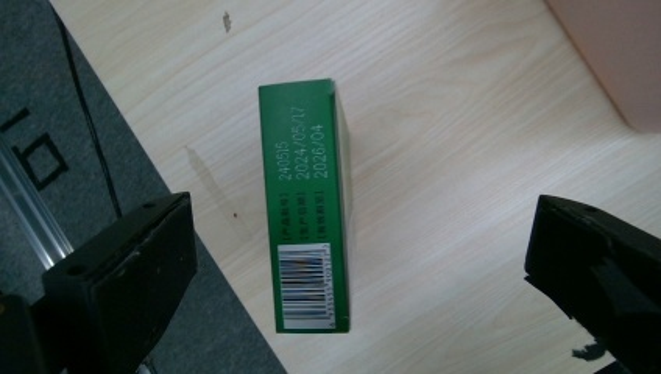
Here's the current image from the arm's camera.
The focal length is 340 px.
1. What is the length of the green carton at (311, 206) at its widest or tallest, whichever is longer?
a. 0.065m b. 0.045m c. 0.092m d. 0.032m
c
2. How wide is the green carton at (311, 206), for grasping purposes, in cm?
2.8cm
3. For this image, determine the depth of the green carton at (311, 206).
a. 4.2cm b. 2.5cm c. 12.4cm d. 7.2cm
c
